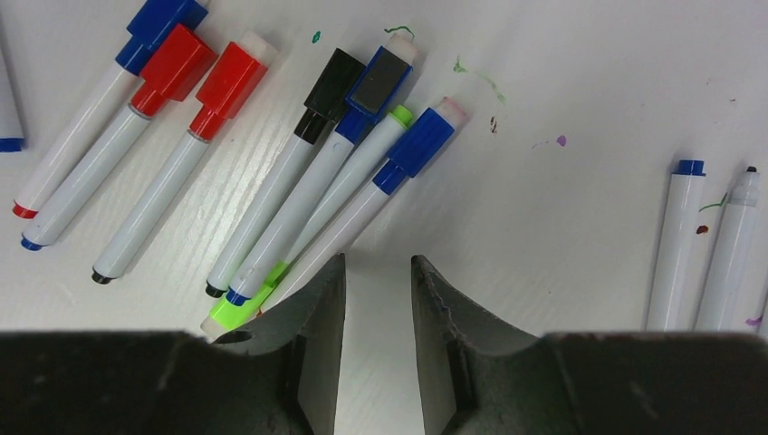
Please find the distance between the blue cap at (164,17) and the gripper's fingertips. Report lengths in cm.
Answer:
Roughly 11.4 cm
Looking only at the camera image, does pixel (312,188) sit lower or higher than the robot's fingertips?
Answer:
Higher
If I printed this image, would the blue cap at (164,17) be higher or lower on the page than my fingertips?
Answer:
Higher
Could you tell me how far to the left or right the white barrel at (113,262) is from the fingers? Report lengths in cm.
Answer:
10.3 cm left
